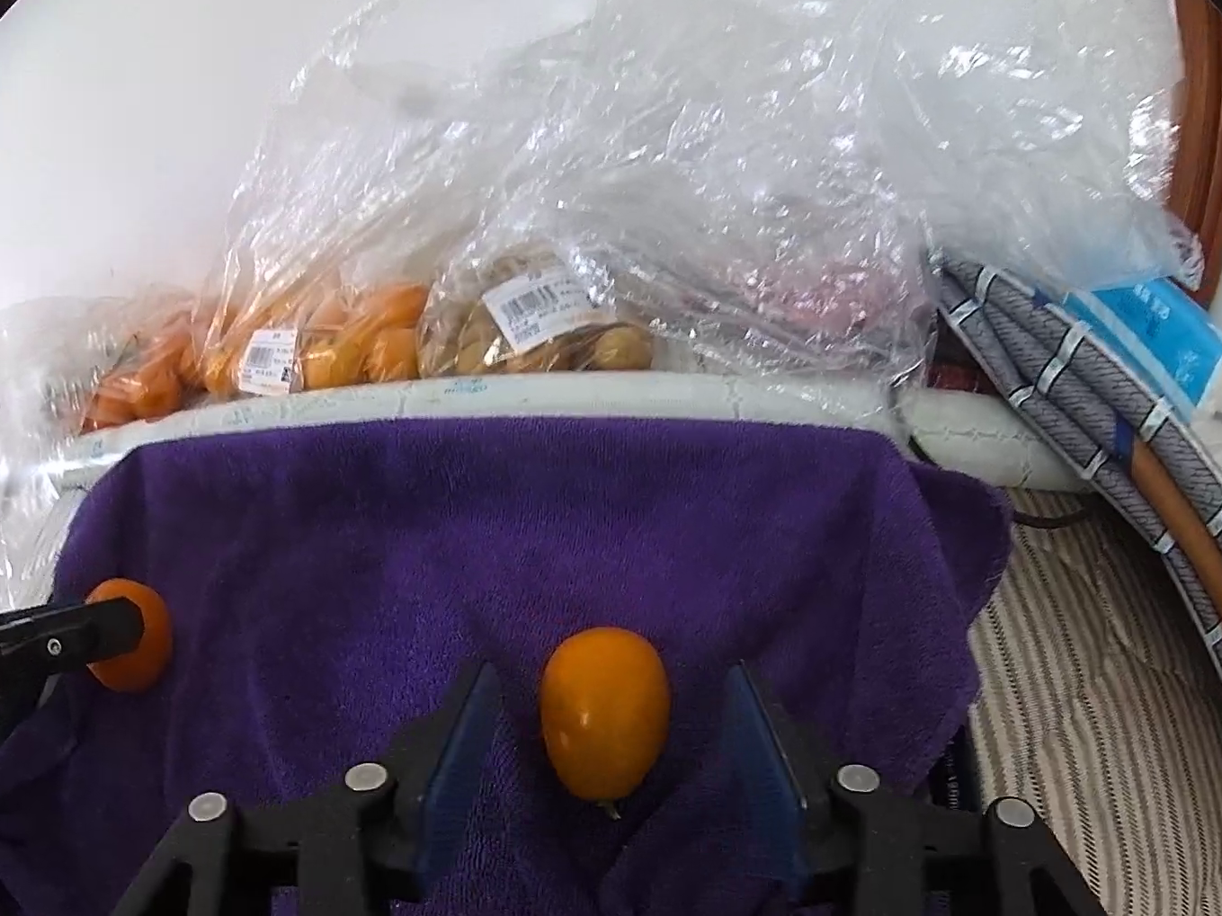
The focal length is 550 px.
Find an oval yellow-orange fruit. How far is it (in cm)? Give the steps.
Pixel: (602, 687)
Edge pixels: (540, 715), (669, 715)
Size in pixels = 669 - 540 = 129 px
Physical size ~ 3.0 cm
Distance from the camera = focal length * physical size / size in pixels = 550 * 3.0 / 129 = 12.8 cm
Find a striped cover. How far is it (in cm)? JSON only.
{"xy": [1048, 732], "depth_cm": 12.6}
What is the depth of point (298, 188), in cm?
23.9
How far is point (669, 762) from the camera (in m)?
0.131
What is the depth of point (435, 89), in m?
0.212
